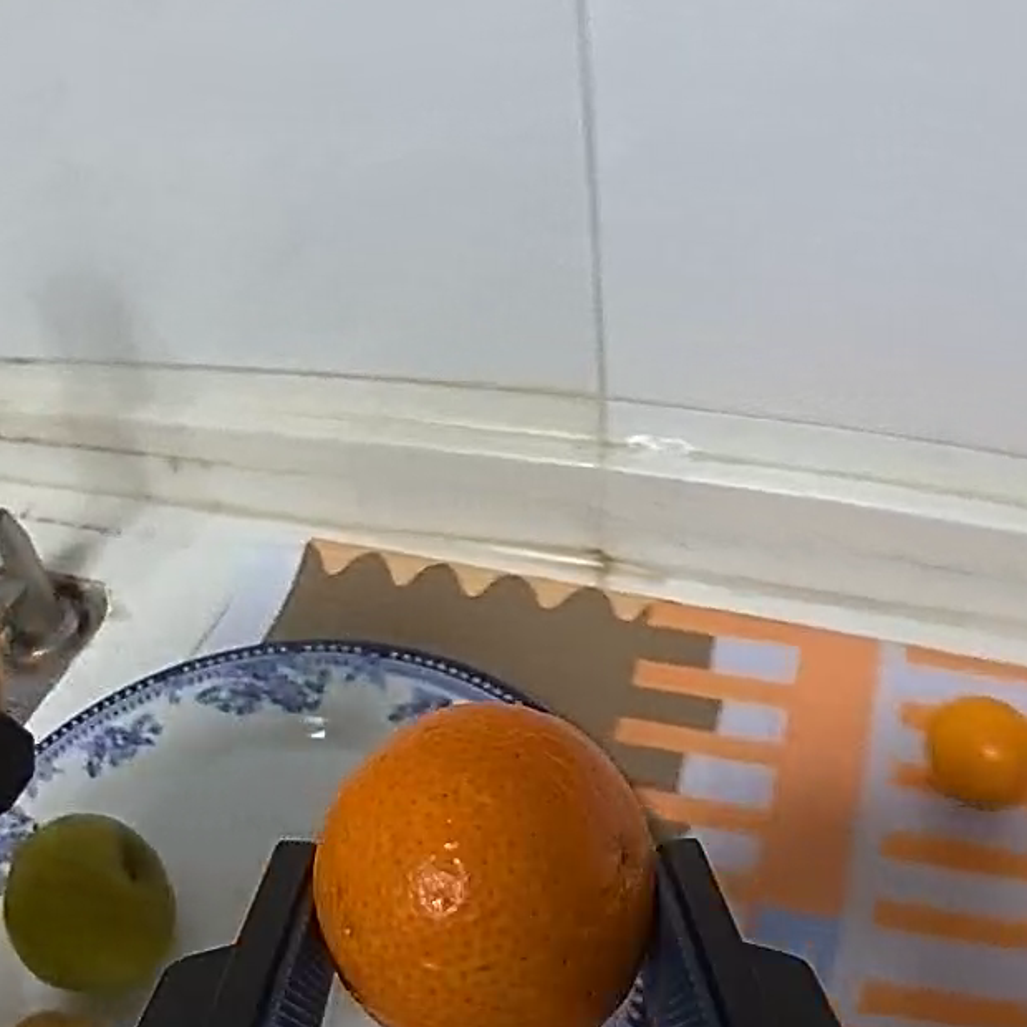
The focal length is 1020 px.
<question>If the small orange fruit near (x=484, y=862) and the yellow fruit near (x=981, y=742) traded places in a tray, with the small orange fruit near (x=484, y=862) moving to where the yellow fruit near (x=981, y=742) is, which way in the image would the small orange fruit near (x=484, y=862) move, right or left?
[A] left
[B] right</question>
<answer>B</answer>
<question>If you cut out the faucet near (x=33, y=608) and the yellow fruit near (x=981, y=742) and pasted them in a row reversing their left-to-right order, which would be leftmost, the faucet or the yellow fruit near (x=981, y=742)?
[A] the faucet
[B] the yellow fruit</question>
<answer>B</answer>
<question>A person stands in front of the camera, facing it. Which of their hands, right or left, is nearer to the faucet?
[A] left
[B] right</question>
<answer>B</answer>
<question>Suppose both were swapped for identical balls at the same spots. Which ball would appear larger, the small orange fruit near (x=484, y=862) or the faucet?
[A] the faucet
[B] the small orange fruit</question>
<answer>B</answer>
